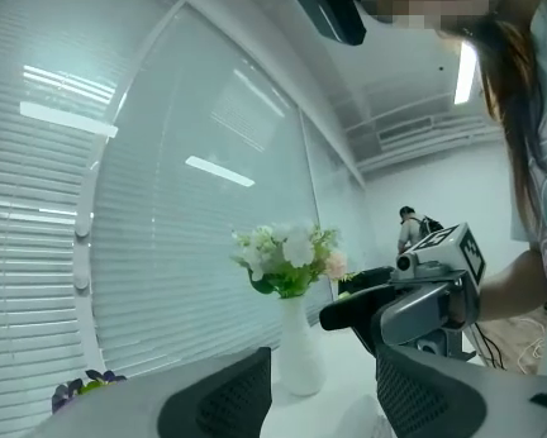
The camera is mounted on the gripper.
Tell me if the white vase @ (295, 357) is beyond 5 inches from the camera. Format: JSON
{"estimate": true}
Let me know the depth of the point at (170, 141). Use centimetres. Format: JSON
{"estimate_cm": 56.3}
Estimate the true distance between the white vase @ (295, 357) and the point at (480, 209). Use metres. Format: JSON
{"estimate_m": 3.578}
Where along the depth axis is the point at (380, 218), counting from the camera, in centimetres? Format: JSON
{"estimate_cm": 293.4}
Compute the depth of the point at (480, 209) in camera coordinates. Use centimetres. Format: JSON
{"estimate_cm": 193.8}
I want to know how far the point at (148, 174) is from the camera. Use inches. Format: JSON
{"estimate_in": 19.2}
